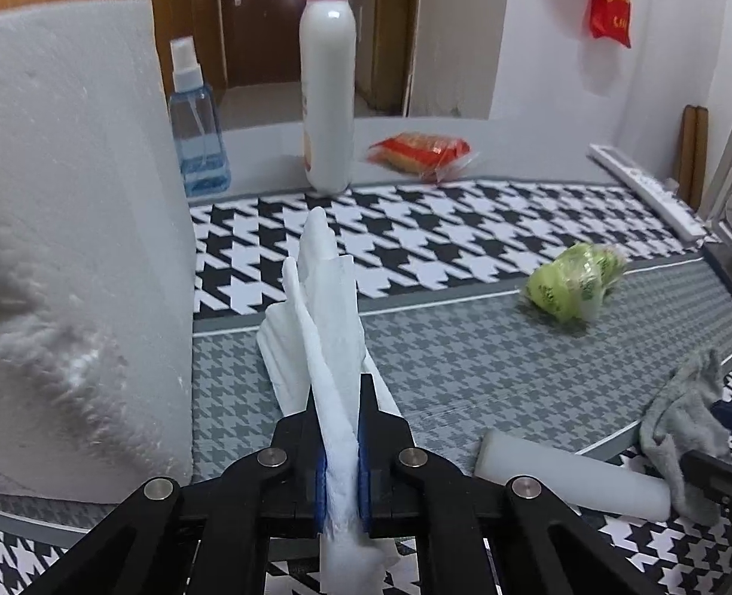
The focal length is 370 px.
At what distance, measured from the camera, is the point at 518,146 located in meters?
0.379

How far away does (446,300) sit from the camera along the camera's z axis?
0.672 ft

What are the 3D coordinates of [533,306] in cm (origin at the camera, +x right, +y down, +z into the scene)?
(10.1, 0.6, 20.6)

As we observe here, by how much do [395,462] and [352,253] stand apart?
0.165 m

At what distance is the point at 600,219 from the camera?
286 mm

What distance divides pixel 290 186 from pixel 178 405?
0.664 ft

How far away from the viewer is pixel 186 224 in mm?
194

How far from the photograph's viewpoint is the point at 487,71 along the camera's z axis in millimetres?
1116

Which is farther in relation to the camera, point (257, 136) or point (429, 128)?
point (429, 128)

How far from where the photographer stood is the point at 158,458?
0.317 feet

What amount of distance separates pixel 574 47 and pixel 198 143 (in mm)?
1462

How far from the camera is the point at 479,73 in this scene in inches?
46.13

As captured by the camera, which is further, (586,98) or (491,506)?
(586,98)

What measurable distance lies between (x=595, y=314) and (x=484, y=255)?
0.084 meters

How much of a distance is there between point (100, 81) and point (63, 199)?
0.152 feet

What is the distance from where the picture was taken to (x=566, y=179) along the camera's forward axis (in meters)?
0.335

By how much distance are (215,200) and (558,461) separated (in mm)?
282

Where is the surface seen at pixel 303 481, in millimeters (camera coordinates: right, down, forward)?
(-13, 41, 75)

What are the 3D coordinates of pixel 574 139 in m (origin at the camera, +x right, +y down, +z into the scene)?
(0.309, -0.227, 0.440)

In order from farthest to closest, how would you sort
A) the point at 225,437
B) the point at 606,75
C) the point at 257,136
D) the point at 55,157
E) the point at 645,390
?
the point at 606,75, the point at 257,136, the point at 645,390, the point at 225,437, the point at 55,157

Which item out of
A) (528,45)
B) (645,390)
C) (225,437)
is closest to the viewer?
(225,437)

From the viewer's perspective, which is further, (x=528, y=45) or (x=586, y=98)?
(x=586, y=98)

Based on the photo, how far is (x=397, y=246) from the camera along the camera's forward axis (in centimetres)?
23.5
